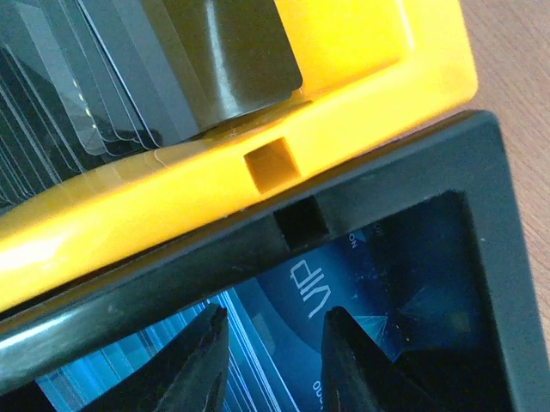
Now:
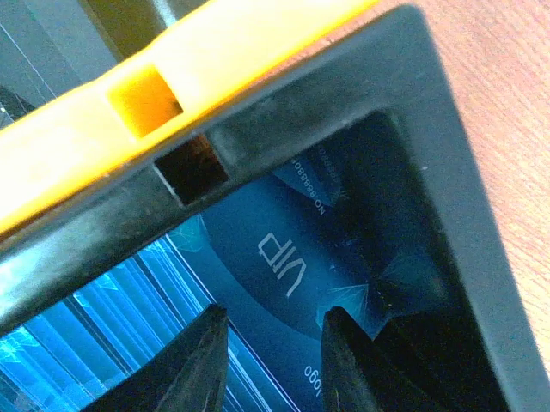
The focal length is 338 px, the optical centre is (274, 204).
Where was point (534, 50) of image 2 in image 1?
out of view
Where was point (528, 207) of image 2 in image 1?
out of view
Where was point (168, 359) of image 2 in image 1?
on the gripper
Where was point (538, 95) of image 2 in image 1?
out of view
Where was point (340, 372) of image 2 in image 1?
on the gripper
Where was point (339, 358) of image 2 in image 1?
on the gripper
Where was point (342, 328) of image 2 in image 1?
on the gripper
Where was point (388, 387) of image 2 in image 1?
on the gripper
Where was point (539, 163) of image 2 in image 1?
out of view
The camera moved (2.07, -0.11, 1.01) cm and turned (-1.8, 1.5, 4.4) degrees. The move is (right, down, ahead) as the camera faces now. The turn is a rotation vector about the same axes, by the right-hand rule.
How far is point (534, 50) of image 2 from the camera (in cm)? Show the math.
In image 1: out of view, so can't triangulate
Estimated depth ~ 12.5 cm
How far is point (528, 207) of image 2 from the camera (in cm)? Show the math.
In image 1: out of view, so can't triangulate
Estimated depth ~ 14.4 cm
